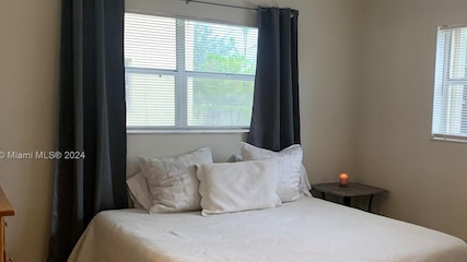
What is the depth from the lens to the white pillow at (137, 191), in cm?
379.1
